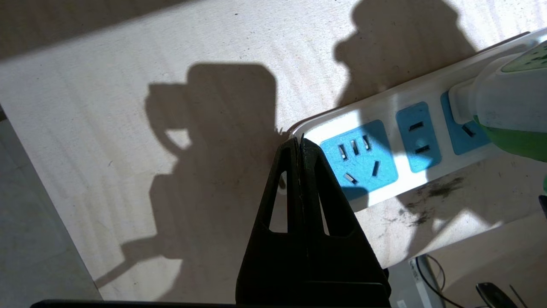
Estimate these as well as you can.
### Along the viewing direction, how far away is the spot at pixel x=431, y=237?
~18.8 centimetres

### What distance separates the spot at pixel x=88, y=253 from the camera?
~16.8 centimetres

### Please tell me the depth of the spot at pixel x=454, y=53 as seen from the camera.
~16.7 centimetres

